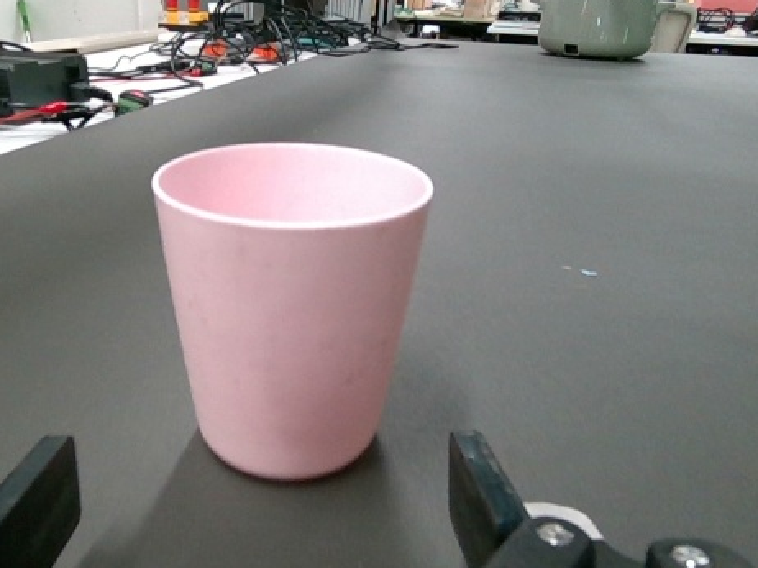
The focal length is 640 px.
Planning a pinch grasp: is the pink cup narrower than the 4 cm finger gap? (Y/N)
N

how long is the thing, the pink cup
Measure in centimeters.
10 cm

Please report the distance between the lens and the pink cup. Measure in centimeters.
14 cm

